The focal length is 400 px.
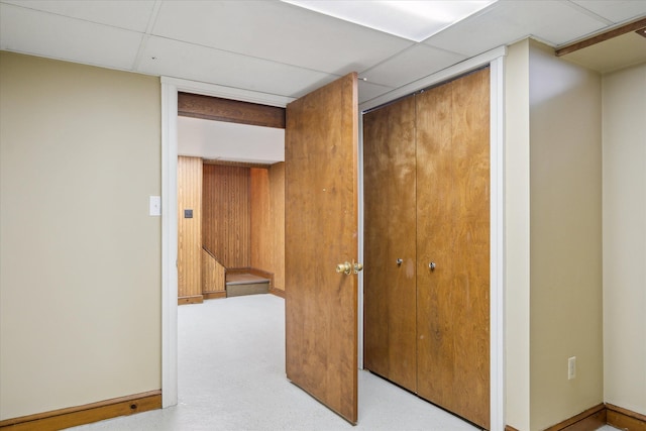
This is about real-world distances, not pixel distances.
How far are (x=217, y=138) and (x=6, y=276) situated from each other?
107 inches

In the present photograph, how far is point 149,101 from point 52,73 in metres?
0.52

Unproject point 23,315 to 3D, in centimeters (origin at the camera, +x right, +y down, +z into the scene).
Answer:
(-167, 56, 224)

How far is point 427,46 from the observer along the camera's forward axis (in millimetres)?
2141

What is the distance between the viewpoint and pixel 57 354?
2.31 metres

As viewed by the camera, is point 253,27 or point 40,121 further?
point 40,121

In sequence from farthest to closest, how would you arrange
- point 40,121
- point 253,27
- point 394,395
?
point 394,395
point 40,121
point 253,27

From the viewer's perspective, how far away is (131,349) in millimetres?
2502

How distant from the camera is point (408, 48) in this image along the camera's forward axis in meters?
2.17

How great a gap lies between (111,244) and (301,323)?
1344 mm

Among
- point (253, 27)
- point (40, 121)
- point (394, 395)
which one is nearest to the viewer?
point (253, 27)

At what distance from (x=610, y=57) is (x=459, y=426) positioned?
2.23m

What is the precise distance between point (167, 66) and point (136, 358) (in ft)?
5.90

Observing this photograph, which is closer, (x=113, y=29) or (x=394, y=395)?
(x=113, y=29)

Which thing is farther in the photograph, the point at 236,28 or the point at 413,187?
the point at 413,187

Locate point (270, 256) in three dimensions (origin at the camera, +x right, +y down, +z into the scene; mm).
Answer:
(-896, 700, 6816)

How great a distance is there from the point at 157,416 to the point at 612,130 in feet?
10.7

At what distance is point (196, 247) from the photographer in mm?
5863

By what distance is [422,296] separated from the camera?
2.66 metres

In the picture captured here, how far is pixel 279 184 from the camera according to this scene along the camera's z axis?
21.2ft

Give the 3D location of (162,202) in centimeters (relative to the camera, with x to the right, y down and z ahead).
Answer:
(-103, -8, 258)

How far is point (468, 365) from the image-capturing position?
2.34 m

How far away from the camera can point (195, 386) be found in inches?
114
